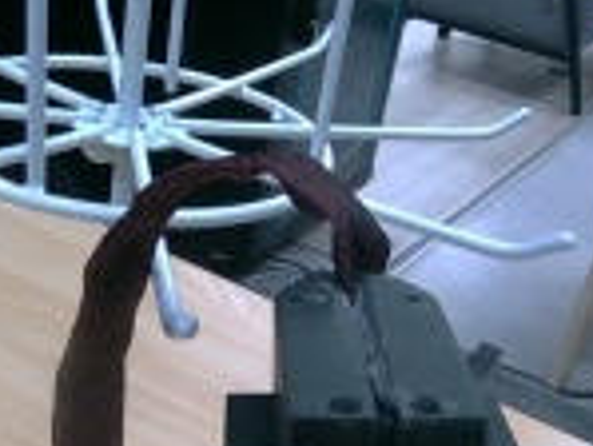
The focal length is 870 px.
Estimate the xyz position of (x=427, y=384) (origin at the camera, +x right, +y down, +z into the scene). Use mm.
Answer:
(13, 16, 86)

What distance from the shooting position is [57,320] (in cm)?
47.4

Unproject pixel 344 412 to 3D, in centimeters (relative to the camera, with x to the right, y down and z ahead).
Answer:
(0.5, 1.9, 8.4)

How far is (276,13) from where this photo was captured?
1.43 metres

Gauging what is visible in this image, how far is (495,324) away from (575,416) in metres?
0.31

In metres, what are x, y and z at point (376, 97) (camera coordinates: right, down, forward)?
(0.208, -0.324, 2.332)

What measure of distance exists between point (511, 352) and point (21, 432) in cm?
156.5

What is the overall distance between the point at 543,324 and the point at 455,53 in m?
2.22

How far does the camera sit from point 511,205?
8.307 feet

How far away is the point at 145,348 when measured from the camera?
0.46 meters

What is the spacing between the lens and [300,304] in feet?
0.38

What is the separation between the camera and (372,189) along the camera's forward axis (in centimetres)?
249.0

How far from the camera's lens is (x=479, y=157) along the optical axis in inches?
111.06

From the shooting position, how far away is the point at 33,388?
0.42 metres

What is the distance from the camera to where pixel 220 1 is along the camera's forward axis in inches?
56.84
